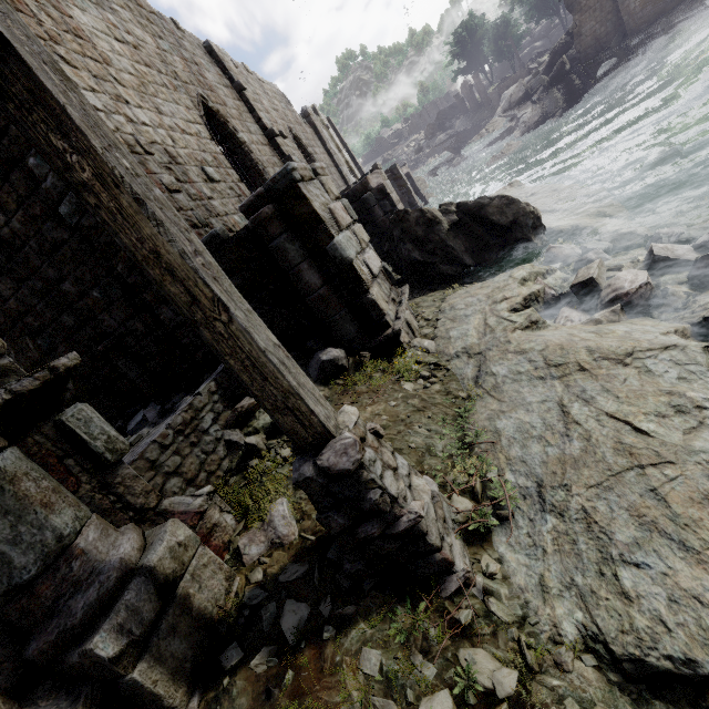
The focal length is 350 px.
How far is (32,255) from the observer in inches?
262

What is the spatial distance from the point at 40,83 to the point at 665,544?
14.4ft

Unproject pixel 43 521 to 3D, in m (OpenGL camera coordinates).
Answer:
(-2.02, -1.09, -2.31)

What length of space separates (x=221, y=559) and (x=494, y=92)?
6092 centimetres

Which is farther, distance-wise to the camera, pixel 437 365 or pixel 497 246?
pixel 497 246

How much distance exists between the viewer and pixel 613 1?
92.1ft

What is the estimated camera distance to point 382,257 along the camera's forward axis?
14.3 m

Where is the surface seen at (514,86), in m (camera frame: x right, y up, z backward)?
(19.12, 31.96, -42.34)

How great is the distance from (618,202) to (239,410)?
10.7 metres

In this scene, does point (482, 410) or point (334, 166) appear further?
point (334, 166)

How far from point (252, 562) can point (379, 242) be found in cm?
1273

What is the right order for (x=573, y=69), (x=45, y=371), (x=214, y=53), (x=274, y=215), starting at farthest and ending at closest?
(x=573, y=69)
(x=214, y=53)
(x=274, y=215)
(x=45, y=371)

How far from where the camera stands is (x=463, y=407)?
16.0 feet

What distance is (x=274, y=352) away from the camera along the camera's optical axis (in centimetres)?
234

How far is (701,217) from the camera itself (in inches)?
284

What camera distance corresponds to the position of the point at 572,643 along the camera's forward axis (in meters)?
2.15

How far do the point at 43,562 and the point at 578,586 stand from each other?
350cm

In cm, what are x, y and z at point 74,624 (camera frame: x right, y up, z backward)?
(-174, -168, -221)

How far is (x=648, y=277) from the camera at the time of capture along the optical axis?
210 inches

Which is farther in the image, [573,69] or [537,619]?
[573,69]

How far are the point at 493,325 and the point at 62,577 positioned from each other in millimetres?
5994

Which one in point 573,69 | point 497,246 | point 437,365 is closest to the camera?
point 437,365

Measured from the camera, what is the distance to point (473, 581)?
8.29 feet
